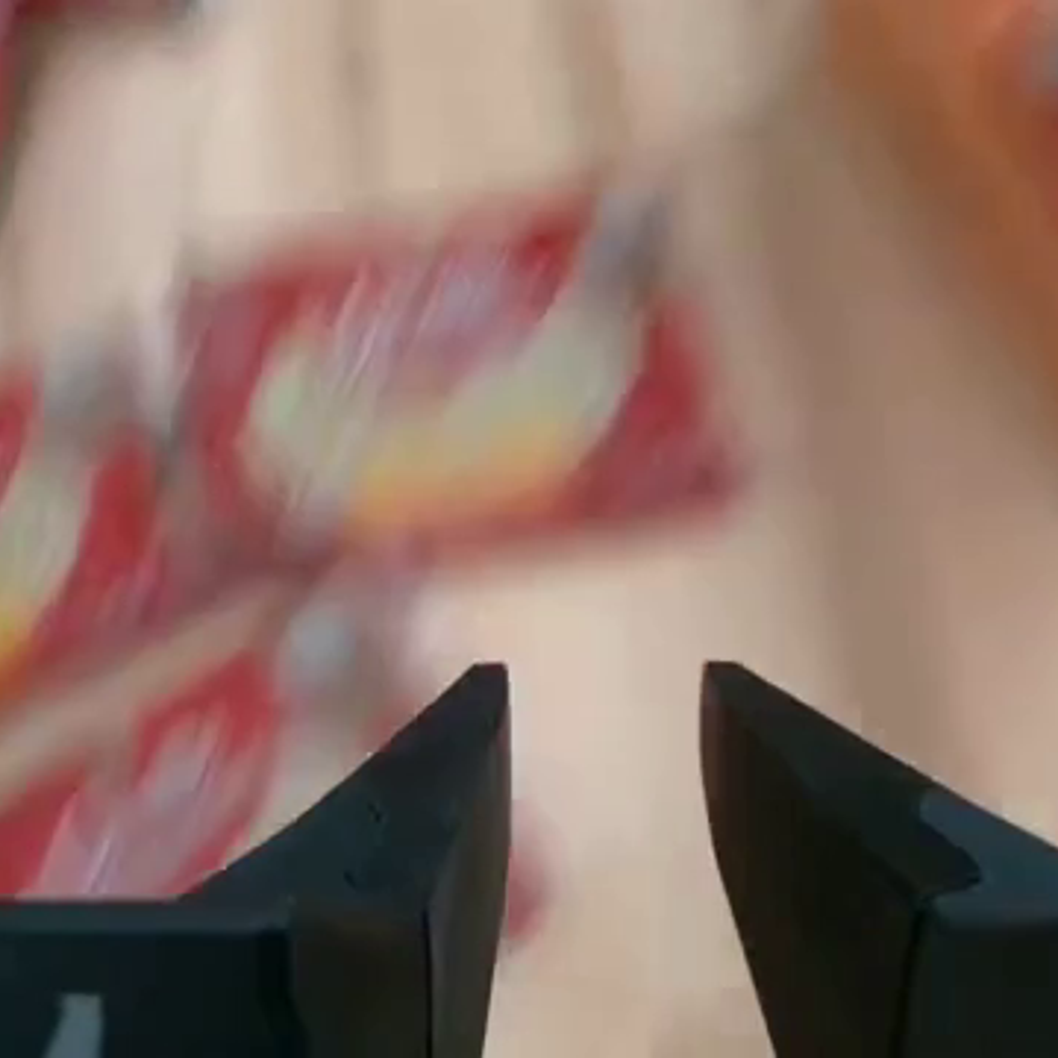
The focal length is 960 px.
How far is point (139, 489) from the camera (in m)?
0.29
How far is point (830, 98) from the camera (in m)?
0.31
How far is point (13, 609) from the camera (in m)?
0.28
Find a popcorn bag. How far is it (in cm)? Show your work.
Position in the image: (451, 401)
Edge pixels: (187, 427), (697, 346)
Size in pixels = √((697 − 187)² + (427 − 346)²) = 516 px
True size ≈ 15.8 cm
Distance from the camera = focal length × true size ÷ size in pixels = 960 × 15.8 ÷ 516 = 29.4 cm
